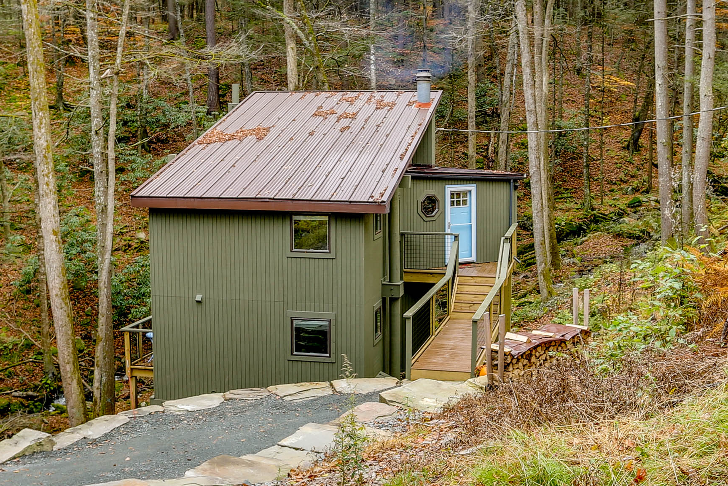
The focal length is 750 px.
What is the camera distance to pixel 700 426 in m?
4.43

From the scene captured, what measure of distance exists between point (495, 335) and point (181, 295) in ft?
21.4

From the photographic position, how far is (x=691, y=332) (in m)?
7.31

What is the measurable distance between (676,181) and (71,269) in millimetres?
17072

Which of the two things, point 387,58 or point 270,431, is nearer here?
point 270,431

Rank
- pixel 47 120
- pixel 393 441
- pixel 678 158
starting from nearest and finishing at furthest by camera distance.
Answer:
pixel 393 441, pixel 47 120, pixel 678 158

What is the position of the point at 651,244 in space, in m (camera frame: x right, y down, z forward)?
(7.40, 0.13, 19.83)

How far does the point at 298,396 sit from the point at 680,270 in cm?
577

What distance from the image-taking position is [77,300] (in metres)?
18.7

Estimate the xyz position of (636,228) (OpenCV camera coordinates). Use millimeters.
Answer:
(7789, -310, 22081)

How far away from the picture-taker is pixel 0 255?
19.0 m

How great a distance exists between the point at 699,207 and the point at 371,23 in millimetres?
11945

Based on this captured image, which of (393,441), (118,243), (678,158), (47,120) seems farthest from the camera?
(678,158)

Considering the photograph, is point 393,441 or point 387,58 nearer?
point 393,441

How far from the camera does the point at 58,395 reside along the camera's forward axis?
17014 millimetres

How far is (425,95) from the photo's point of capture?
56.5 feet

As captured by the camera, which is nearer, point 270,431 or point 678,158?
point 270,431

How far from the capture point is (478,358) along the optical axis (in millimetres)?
11596

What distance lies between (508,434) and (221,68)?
2251 cm

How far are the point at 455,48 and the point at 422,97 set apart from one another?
10.1 m

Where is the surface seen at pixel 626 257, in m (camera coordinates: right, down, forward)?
(6.39, 0.45, 18.72)

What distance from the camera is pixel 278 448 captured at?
26.2 feet

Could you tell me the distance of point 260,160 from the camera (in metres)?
14.3
